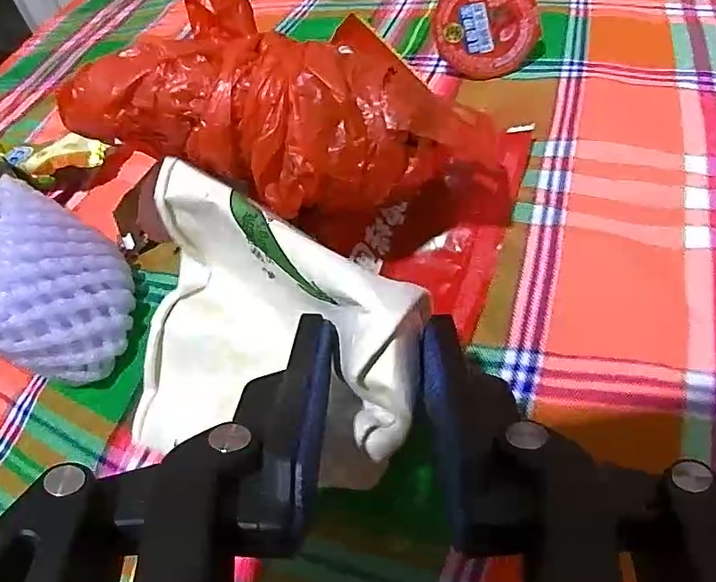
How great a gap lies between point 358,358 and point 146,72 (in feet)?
0.327

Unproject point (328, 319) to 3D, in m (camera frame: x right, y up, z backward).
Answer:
(-0.007, -0.007, -0.124)

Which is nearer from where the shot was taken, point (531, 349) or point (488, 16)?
point (531, 349)

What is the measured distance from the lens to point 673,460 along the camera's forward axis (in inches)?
4.61

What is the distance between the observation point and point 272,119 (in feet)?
0.422

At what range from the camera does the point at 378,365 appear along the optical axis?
112mm

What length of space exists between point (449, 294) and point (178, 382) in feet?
0.272

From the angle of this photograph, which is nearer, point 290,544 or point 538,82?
point 290,544

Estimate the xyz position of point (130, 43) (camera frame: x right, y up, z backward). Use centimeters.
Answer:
(-16.4, 16.9, -33.5)

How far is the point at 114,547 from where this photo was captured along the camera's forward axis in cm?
7.1

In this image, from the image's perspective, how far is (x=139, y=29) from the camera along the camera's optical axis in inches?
13.75

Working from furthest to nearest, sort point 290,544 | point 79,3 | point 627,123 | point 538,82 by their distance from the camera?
1. point 79,3
2. point 538,82
3. point 627,123
4. point 290,544

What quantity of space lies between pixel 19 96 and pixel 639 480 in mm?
446

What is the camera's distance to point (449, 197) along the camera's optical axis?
0.593ft

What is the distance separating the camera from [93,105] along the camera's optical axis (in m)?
0.141

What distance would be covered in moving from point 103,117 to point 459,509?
5.48 inches

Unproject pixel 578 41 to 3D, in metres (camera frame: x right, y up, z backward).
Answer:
(0.102, 0.112, -0.217)

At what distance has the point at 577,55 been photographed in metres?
0.211

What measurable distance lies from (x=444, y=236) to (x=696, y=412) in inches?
3.76

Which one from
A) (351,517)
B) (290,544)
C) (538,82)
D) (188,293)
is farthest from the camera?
(538,82)

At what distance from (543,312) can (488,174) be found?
0.056 meters

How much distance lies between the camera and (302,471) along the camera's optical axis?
7.9 cm

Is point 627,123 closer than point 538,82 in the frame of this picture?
Yes
